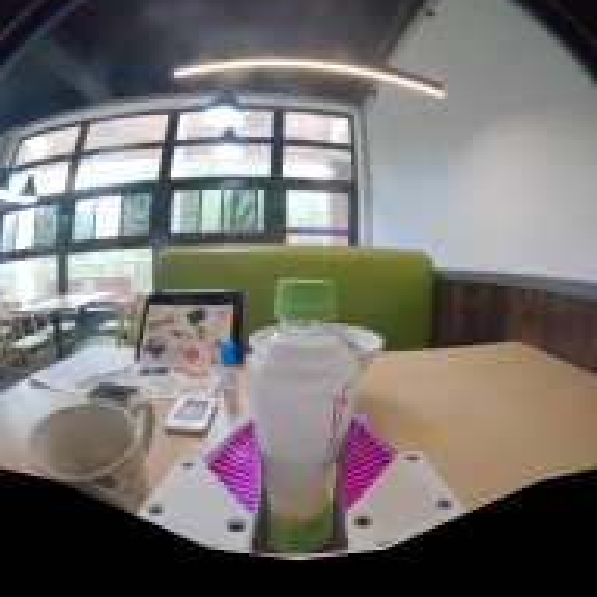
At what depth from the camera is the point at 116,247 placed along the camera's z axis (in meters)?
2.553

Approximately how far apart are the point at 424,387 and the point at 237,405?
0.322m

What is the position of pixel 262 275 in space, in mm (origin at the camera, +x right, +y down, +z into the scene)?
(-163, -108, 1240)

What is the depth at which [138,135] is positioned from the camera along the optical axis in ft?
8.046

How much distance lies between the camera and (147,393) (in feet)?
1.288

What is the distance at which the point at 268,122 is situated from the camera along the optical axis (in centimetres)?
302.4

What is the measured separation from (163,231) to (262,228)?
1173mm

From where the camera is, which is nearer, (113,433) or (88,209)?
(113,433)

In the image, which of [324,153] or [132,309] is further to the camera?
[324,153]

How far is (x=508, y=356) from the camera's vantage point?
535 mm

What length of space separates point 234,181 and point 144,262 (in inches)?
55.39

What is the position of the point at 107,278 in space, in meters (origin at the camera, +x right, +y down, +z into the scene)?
(-2.196, -0.265, 2.558)

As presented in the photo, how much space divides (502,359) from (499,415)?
12.51 inches

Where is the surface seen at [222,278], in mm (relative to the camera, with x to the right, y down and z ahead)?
(-348, -95, 1214)

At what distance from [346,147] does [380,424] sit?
12.566 ft

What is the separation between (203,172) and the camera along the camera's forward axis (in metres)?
2.841

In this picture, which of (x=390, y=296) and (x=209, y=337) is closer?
(x=209, y=337)

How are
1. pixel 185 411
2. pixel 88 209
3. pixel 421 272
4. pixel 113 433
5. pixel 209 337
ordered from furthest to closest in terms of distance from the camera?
pixel 88 209
pixel 421 272
pixel 209 337
pixel 185 411
pixel 113 433

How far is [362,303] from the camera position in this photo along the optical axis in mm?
1318

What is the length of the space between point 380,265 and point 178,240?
2350 millimetres

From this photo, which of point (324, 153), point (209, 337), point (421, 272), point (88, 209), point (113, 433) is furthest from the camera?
point (324, 153)

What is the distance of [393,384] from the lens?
17.89 inches

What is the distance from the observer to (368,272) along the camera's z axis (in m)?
1.320
